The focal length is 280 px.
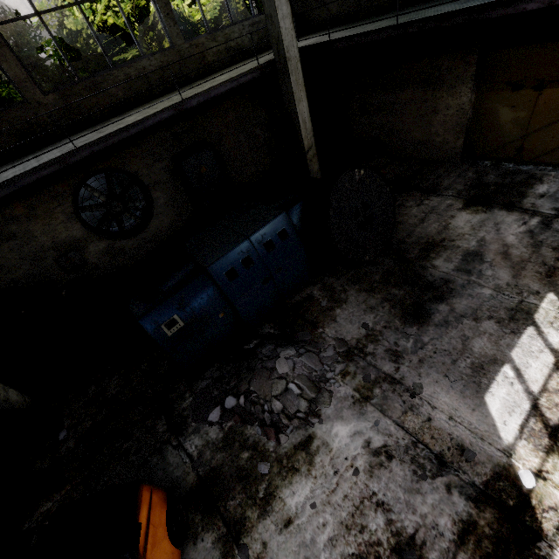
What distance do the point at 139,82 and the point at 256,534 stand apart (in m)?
10.5

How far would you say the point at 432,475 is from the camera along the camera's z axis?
3.74m

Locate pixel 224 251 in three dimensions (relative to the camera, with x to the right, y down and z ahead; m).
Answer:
(-1.10, -0.54, 5.54)

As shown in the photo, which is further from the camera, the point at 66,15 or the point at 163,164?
the point at 66,15

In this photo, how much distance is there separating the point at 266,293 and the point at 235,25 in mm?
8833

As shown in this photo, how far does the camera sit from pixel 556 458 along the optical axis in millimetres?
3535

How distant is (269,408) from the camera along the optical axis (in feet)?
15.7

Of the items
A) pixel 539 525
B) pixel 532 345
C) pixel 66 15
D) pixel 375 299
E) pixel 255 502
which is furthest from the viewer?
pixel 66 15

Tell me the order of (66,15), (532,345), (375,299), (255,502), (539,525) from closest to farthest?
(539,525) < (255,502) < (532,345) < (375,299) < (66,15)

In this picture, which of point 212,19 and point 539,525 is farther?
point 212,19

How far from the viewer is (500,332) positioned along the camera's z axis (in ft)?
15.8

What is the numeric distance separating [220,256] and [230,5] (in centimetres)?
1850

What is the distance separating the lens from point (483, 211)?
705 centimetres

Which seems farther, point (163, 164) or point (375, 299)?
point (163, 164)

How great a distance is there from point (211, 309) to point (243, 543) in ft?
11.6

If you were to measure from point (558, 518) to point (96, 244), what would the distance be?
1111cm

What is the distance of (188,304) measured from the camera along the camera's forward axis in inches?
208

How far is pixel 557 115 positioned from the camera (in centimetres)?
693

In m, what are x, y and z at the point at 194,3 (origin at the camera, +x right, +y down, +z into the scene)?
(-3.66, -11.89, 12.02)

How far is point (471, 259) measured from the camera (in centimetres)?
609

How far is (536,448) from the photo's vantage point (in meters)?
3.65

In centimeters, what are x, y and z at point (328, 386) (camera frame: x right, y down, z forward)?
(88, 190, 496)

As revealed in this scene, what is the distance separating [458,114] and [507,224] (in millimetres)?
3866
